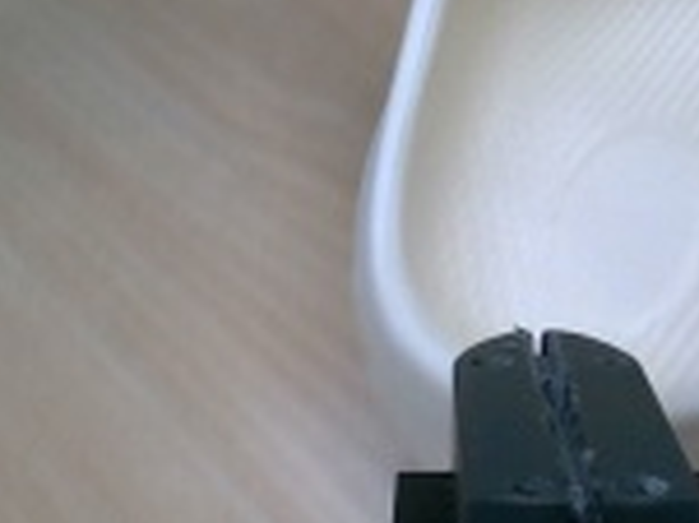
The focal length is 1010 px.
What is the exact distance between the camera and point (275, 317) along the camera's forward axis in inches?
8.17

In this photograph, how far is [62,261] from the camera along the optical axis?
232mm

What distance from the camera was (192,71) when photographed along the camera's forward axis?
0.264 metres

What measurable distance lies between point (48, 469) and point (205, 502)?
0.112ft

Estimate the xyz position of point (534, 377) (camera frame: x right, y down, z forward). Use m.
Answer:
(0.017, 0.011, 0.091)

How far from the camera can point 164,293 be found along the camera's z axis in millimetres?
219

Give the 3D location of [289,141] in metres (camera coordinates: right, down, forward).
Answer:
(-0.013, -0.027, 0.239)

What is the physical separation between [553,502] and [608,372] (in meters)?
0.020

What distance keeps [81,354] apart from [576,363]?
0.144 m

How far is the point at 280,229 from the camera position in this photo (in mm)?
223

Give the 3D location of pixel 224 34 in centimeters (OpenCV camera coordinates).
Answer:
(-3.1, -5.7, 27.0)

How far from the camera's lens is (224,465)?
0.617 ft

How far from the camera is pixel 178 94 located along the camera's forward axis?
0.259 m

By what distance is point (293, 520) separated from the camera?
17.7 centimetres

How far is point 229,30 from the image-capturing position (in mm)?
271

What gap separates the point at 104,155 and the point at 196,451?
0.294 feet
